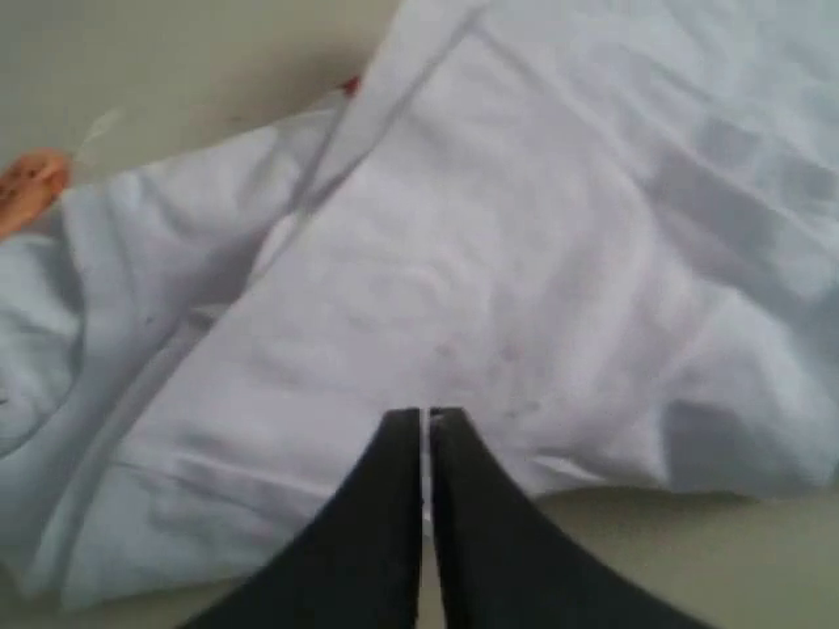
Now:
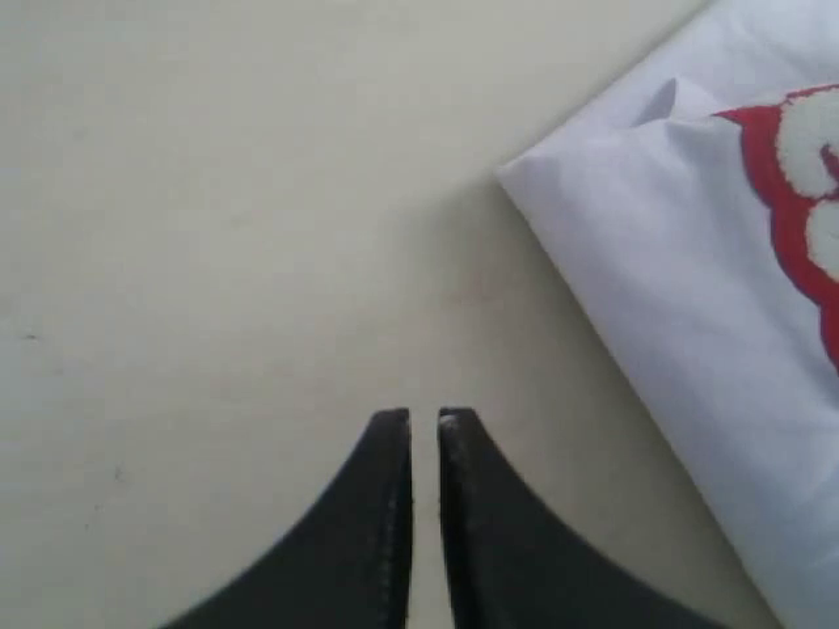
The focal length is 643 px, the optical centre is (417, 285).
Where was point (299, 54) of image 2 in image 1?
out of view
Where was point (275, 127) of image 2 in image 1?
out of view
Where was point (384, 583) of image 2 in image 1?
on the gripper
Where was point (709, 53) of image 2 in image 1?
out of view
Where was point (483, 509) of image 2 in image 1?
on the gripper
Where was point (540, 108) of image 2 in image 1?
out of view
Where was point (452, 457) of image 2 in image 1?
on the gripper
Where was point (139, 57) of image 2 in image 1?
out of view
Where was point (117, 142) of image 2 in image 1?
out of view
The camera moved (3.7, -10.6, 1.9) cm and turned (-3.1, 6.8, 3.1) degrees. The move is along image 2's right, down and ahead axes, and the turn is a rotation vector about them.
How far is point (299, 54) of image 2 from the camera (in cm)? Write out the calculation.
In image 1: out of view, so can't triangulate
Estimated depth ≈ 27.6 cm
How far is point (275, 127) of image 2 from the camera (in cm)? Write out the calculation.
In image 1: out of view, so can't triangulate
Estimated depth ≈ 26.9 cm
